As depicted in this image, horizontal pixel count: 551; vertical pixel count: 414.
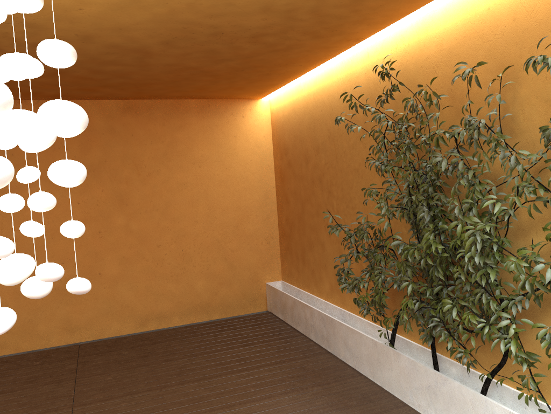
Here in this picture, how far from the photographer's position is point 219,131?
6522 millimetres

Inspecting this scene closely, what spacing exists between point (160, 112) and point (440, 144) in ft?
12.9

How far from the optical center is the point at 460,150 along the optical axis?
3.34m

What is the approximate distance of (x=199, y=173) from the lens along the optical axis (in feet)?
21.1

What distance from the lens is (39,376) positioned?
16.0 ft

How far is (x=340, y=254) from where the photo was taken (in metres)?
5.14

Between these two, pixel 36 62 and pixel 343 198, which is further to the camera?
pixel 343 198

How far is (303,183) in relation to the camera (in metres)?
5.90

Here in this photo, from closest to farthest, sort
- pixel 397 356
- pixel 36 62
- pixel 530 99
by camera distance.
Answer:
pixel 36 62
pixel 530 99
pixel 397 356

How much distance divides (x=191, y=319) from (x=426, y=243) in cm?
425

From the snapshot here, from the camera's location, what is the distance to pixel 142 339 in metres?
5.86

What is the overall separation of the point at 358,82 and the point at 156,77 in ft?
6.85

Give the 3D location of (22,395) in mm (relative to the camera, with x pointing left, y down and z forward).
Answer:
(2354, 1753, 4447)

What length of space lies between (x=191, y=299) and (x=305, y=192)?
2.16 meters

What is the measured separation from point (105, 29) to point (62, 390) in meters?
3.29

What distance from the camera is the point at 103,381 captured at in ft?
15.2

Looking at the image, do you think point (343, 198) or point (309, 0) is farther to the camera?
point (343, 198)

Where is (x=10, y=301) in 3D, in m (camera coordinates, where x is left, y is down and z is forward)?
(3.15, 1.12, 5.68)

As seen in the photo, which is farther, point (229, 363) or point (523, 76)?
point (229, 363)

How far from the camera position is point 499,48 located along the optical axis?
296 centimetres

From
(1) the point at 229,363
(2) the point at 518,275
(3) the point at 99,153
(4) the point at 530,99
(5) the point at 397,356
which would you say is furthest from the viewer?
(3) the point at 99,153

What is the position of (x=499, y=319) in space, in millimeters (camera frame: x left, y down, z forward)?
(-1475, 738, 3140)

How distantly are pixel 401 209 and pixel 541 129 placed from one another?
1435 mm
